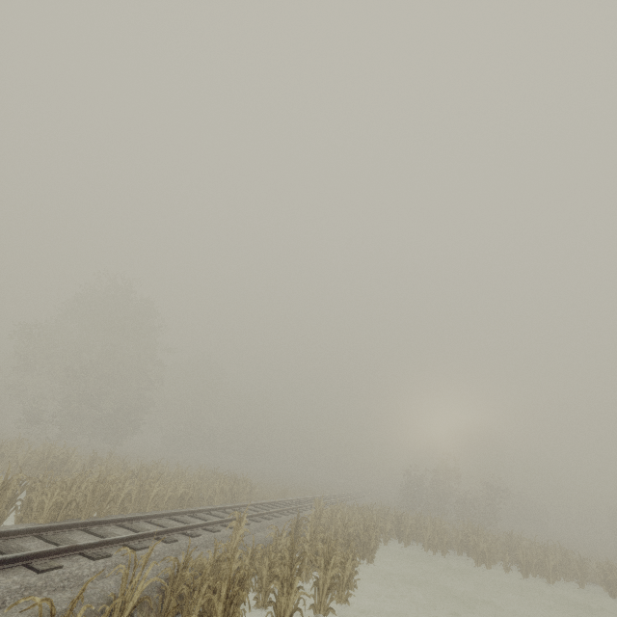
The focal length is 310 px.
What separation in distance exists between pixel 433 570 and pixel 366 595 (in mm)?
7163

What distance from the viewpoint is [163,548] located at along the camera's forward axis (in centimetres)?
861

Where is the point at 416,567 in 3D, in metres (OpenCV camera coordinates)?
(5.56, 13.26, 15.80)

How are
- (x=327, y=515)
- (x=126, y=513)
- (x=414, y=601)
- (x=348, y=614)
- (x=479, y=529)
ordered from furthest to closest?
(x=479, y=529) → (x=327, y=515) → (x=126, y=513) → (x=414, y=601) → (x=348, y=614)

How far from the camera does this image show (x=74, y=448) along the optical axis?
677 inches

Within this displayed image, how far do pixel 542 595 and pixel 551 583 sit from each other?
2104 mm

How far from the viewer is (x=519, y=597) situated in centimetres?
1451

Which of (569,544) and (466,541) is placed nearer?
(466,541)

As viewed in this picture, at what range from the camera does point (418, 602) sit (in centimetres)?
1154

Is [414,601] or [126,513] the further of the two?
[126,513]

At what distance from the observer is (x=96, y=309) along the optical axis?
33.8 m

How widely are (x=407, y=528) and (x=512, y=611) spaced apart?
22.7 ft

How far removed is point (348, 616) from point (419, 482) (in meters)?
32.2

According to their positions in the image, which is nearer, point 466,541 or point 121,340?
point 466,541

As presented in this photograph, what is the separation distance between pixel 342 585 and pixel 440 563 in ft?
39.0

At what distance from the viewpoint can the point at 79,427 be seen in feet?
109

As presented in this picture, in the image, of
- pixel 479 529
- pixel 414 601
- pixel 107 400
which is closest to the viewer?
pixel 414 601

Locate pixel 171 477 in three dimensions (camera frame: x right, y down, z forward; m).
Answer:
(-8.16, 10.05, 18.33)

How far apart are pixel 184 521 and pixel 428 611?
9324 millimetres

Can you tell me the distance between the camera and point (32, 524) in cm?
886
